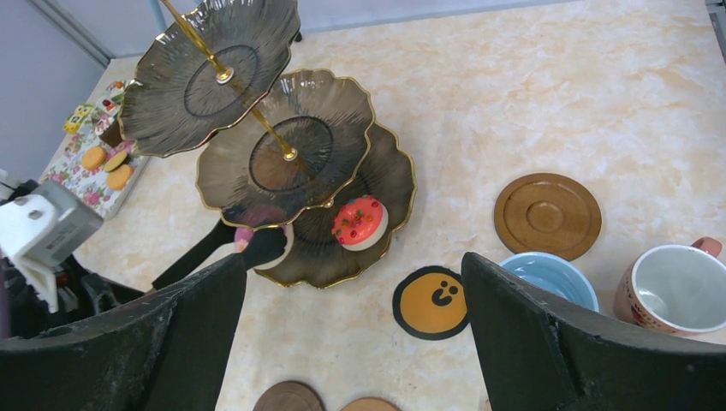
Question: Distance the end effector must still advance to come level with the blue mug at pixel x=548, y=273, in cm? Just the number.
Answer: 9

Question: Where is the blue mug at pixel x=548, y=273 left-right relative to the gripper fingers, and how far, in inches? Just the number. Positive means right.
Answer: 7

